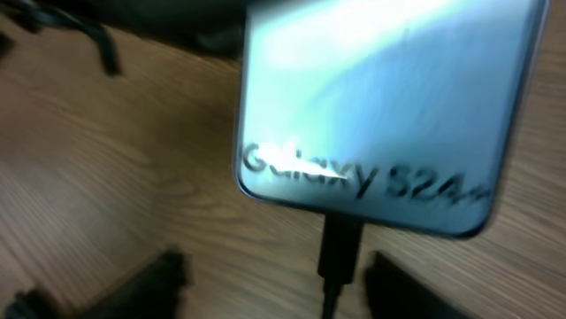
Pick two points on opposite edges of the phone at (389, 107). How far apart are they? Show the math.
Actual size ≈ 6.9 cm
Edge pixels: (241, 94), (512, 119)
Apparent size = sqrt((512 - 241)^2 + (119 - 94)^2) = 272 px
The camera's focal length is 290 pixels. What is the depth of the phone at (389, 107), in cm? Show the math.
Distance from the camera = focal length * actual size / apparent size = 290 * 6.9 / 272 = 7.4 cm
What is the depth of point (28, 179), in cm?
39.3
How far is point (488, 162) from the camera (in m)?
0.07
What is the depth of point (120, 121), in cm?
37.3
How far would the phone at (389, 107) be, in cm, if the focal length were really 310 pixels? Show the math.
Distance from the camera = focal length * actual size / apparent size = 310 * 6.9 / 272 = 7.9 cm
